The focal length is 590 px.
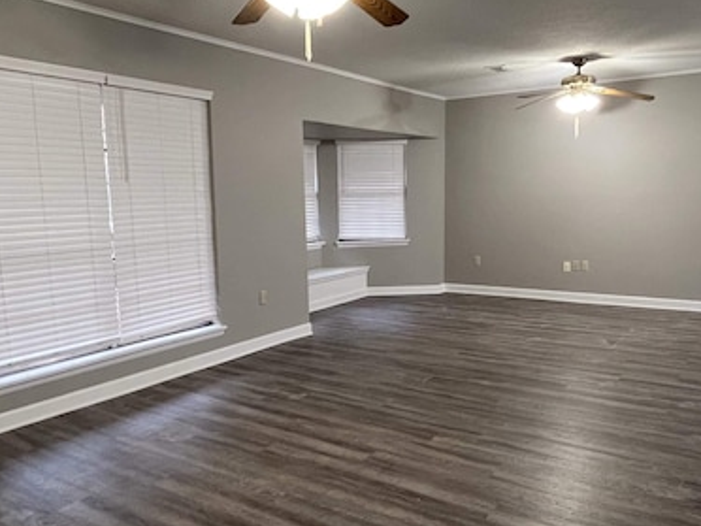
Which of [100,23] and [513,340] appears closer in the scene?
[100,23]

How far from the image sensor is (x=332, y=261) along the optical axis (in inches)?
308

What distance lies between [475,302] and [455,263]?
0.88 metres

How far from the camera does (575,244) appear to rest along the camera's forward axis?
7.10 meters

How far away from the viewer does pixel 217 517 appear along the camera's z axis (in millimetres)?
2438

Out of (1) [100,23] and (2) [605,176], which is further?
(2) [605,176]

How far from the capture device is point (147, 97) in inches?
165

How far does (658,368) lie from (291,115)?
3.68m

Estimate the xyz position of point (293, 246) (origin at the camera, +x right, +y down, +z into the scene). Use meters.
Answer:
(-0.53, -0.15, 5.45)

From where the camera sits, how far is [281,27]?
4.31 m

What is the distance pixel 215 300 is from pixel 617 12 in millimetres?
3579

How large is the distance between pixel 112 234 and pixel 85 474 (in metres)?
1.73

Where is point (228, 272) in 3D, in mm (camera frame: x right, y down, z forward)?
(-1004, 85, 4851)

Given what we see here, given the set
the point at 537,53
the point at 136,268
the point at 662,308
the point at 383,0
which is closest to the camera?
the point at 383,0

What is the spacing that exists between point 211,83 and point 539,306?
14.7ft

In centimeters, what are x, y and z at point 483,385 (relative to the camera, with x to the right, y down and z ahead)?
(94, 87, 412)

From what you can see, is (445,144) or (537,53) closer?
(537,53)

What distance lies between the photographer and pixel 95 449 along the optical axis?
10.3 ft

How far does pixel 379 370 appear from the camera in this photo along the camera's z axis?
452cm

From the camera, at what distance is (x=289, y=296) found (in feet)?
17.9

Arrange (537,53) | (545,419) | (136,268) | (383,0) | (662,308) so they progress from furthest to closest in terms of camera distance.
(662,308) > (537,53) > (136,268) > (545,419) > (383,0)

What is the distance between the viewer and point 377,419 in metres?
3.52

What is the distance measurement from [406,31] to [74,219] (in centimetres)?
267
